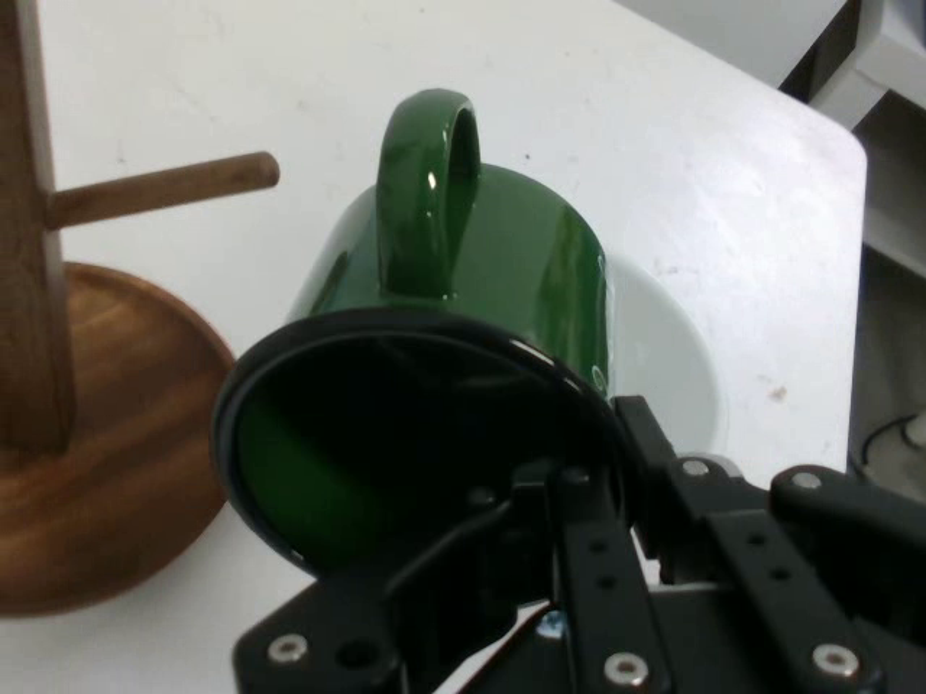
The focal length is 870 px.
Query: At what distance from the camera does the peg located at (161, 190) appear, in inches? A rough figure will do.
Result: Approximately 9in.
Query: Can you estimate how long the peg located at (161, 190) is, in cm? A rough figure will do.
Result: Approximately 6cm.
